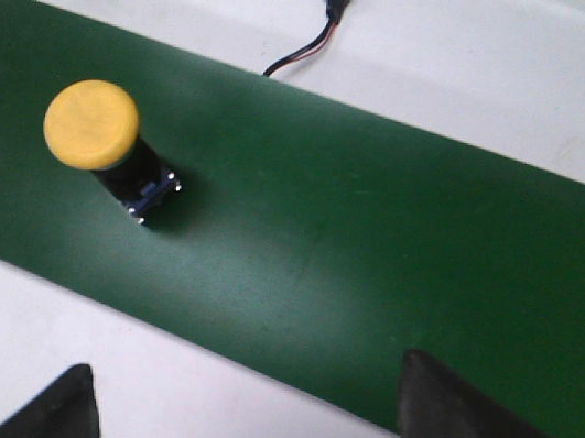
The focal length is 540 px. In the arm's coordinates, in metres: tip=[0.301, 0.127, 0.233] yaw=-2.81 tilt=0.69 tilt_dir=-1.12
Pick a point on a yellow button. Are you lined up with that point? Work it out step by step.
Yellow button: at (93, 120)
Going straight down, the gripper lands at: (289, 420)
Error right in the picture ~ -0.059 m
Error up in the picture ~ 0.102 m
Picture right, in the arm's axes = (cos(yaw), sin(yaw)) = (cos(-2.81), sin(-2.81)) = (-0.946, -0.326)
Picture up, in the arm's axes = (-sin(yaw), cos(yaw)) = (0.326, -0.946)
Move = error right * picture right + error up * picture up = -0.059 * (-0.946, -0.326) + 0.102 * (0.326, -0.946) = (0.089, -0.077) m
New position = tip + move = (0.301, 0.127) + (0.089, -0.077) = (0.390, 0.050) m
Distance to move = sqrt(0.089**2 + (-0.077)**2) = 0.118 m
Lined up (within 0.02 m)? 0.118 >= 0.02, so no
